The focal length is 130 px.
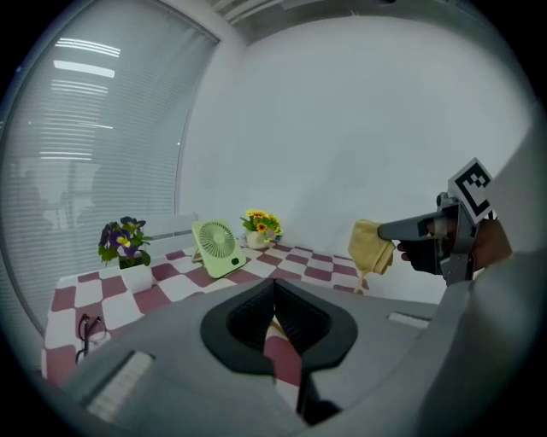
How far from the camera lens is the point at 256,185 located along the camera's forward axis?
69.3 centimetres

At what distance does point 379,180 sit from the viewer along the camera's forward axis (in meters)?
0.428

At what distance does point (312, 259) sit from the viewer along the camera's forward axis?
471 millimetres

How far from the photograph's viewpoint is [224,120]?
30.71 inches

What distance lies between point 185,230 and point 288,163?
0.735 m

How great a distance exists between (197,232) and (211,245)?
2.02 inches

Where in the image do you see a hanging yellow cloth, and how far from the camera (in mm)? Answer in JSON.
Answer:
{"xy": [371, 248], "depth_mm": 185}

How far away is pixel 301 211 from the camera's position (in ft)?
1.943

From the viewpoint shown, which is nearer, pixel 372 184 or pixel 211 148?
pixel 372 184

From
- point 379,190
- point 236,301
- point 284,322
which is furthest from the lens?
point 379,190

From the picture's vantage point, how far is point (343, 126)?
0.472m

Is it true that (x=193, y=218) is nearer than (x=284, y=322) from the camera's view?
No

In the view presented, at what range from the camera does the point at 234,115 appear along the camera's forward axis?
0.743 metres

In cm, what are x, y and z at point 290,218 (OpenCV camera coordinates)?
(8.2, 0.6, 61.9)

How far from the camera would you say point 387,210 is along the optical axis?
422mm

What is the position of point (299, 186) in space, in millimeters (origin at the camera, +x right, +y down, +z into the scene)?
(123, -142, 587)

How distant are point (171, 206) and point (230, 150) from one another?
51.5 centimetres

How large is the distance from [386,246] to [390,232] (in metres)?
0.023
